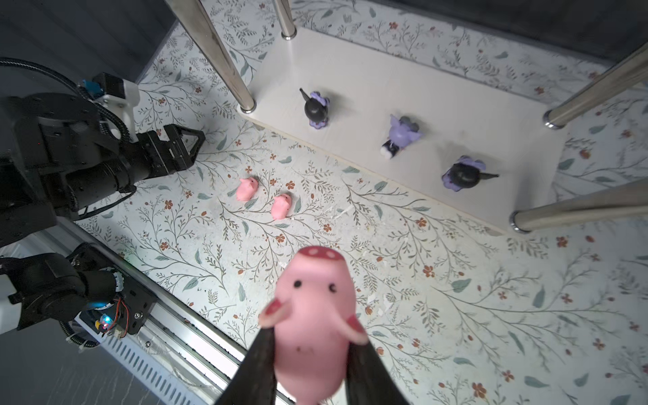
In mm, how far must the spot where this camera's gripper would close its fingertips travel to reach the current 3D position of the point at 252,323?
350

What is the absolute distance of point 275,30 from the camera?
52.8 cm

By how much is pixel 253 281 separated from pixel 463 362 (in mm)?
351

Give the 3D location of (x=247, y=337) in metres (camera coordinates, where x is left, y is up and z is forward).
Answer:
(0.110, -0.224, 0.388)

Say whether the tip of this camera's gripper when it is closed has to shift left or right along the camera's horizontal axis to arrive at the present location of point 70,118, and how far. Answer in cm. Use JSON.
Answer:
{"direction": "left", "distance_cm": 24.8}

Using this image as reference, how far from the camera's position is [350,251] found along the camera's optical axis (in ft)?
1.304

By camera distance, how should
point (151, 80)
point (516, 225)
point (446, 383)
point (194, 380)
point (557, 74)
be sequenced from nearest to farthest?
1. point (516, 225)
2. point (446, 383)
3. point (194, 380)
4. point (557, 74)
5. point (151, 80)

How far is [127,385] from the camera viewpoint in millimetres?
395

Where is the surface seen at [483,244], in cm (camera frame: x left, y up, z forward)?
(-28.1, -7.3, 37.1)

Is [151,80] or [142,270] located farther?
[151,80]

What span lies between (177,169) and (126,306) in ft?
0.857

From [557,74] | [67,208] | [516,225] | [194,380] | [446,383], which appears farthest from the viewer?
[557,74]

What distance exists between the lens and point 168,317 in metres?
0.416

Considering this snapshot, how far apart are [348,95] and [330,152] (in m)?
0.103

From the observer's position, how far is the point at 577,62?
16.33 inches

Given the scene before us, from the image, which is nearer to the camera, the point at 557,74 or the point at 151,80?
the point at 557,74

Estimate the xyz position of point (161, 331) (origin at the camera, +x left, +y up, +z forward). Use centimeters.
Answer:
(27.1, -22.7, 41.0)

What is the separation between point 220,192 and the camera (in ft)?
1.496

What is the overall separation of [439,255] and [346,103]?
0.941 feet

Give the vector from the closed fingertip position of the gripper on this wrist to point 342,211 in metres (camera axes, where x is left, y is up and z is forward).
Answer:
(-0.056, 0.026, 0.321)

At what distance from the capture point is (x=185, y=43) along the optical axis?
1.825 feet

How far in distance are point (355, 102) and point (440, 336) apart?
376 mm

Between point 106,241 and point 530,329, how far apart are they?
764 millimetres

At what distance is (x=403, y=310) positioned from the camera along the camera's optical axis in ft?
1.202

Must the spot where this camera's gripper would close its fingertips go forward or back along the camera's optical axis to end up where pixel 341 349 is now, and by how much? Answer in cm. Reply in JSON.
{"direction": "back", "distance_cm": 2.1}

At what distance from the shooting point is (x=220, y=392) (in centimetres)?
37.5

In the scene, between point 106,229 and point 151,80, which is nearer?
point 106,229
